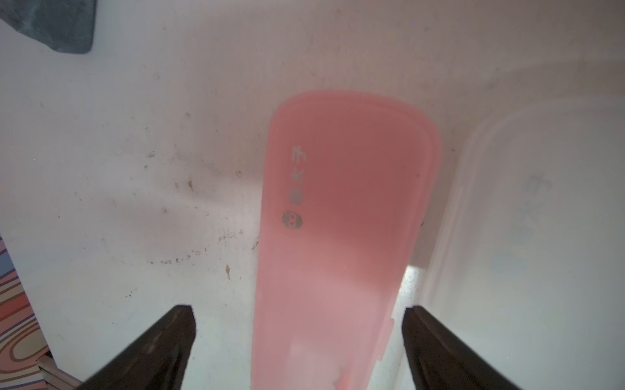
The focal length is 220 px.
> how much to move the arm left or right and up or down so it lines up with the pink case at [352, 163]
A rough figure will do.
Right 24 millimeters, then up 52 millimeters
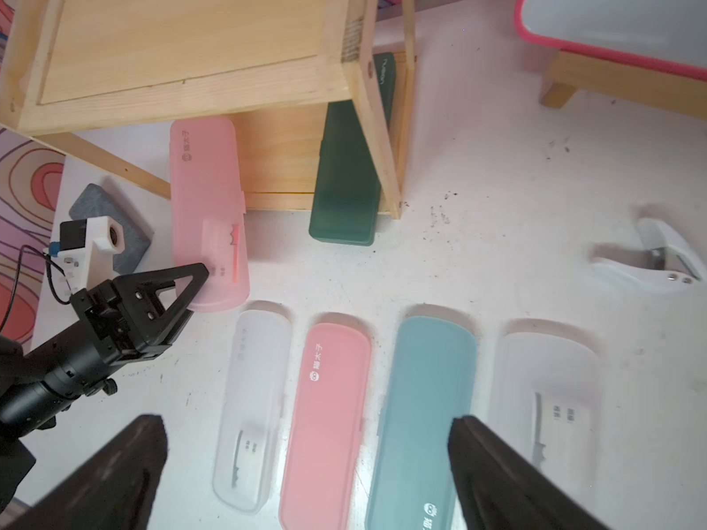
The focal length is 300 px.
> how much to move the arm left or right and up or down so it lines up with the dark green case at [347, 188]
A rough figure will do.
Right 35 millimeters, then up 14 millimeters
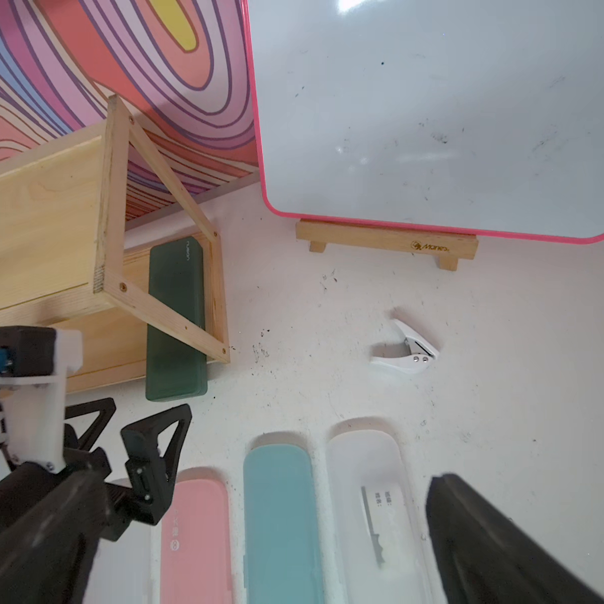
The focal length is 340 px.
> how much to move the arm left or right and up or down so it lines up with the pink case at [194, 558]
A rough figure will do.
Left 82 millimeters, then down 300 millimeters
